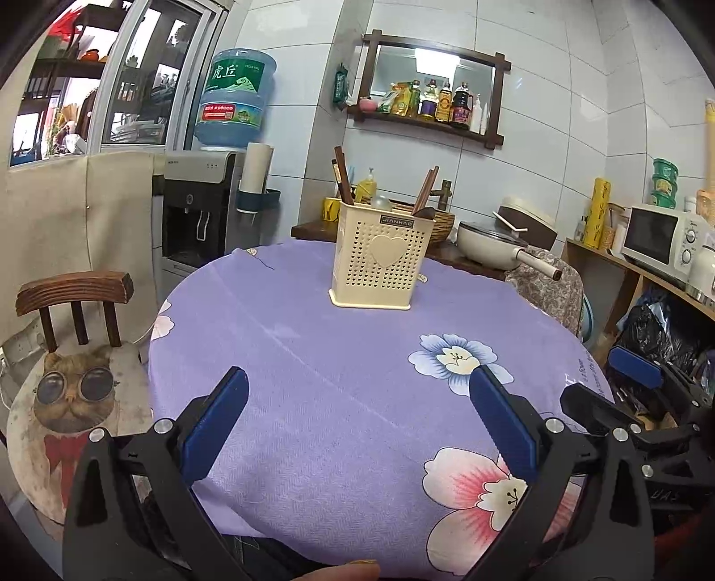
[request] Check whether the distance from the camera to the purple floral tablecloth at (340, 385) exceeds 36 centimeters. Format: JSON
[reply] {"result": false}
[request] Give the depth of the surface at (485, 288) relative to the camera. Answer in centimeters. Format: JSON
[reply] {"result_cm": 62.0}
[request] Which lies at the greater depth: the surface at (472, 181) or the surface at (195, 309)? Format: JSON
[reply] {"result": "surface at (472, 181)"}
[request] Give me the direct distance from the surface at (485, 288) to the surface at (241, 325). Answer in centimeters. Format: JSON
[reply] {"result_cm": 54.9}
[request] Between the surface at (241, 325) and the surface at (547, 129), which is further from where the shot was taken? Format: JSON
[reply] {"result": "surface at (547, 129)"}
